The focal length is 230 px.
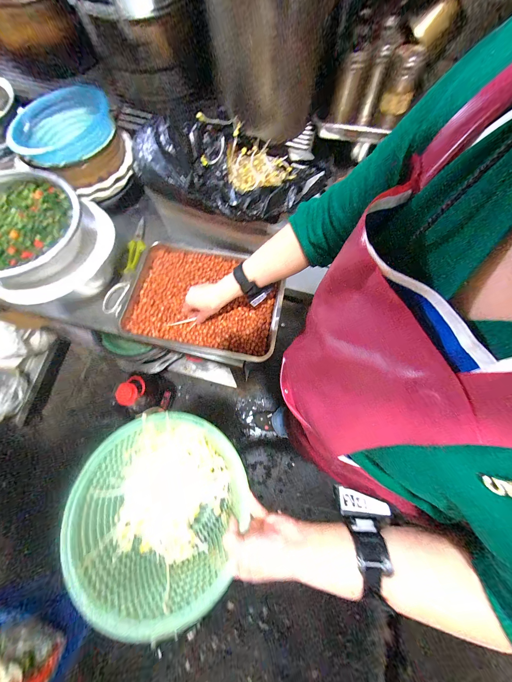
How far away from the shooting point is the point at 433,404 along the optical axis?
0.17 m

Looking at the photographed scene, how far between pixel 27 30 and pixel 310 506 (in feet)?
6.37

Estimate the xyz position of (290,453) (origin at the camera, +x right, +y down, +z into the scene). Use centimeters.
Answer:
(18.9, 61.3, 127.0)

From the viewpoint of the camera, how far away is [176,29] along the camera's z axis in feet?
1.76

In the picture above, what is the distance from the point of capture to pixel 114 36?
48.6 centimetres

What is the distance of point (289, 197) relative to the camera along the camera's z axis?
18.81 inches

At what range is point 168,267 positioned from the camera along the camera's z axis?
643mm

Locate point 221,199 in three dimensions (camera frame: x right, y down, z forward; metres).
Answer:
(-0.067, -0.273, 0.448)

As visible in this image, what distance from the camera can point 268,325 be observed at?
23.42 inches

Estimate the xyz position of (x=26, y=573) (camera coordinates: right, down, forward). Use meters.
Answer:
(-1.038, 1.056, 1.052)

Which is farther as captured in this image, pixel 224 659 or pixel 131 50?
pixel 224 659

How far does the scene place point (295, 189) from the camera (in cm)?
47.3

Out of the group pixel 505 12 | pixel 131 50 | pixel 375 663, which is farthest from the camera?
pixel 375 663

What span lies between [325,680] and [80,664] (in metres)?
1.08

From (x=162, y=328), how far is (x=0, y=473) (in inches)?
54.61

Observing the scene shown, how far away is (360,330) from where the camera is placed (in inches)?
8.90

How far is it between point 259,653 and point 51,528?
3.946 ft

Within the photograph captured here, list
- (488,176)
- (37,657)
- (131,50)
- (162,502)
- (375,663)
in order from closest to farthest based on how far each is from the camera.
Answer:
(488,176)
(162,502)
(131,50)
(37,657)
(375,663)

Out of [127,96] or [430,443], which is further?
[127,96]

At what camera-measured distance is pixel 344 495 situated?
1.012ft

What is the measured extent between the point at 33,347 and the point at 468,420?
1.51 meters

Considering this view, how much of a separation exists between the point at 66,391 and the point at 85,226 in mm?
1134

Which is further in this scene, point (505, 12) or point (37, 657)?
point (37, 657)
